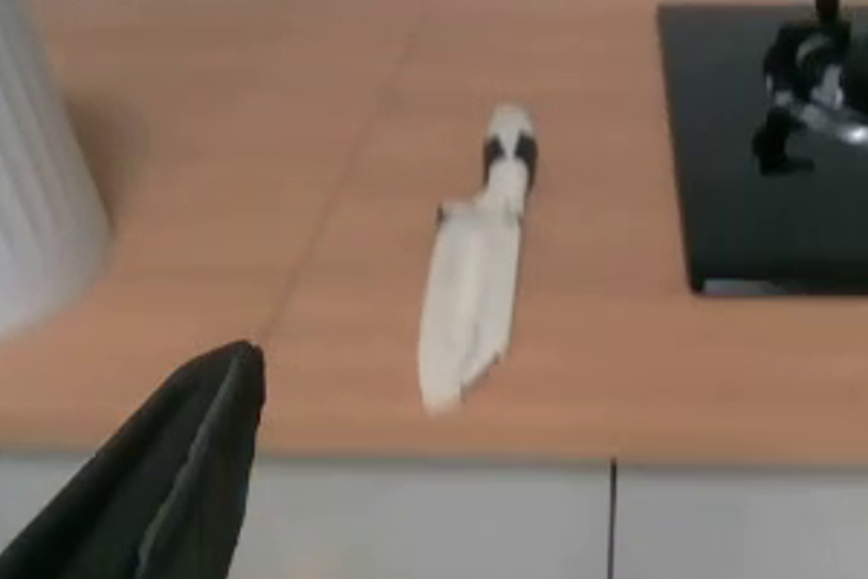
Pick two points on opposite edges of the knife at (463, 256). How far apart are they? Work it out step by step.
Physical size ≈ 4.2 cm
Edges: (431, 252), (517, 265)
Size in pixels = √((517 - 431)² + (265 - 252)²) = 87 px
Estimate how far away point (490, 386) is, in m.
0.404
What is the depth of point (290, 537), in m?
0.474
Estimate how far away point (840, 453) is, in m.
0.387
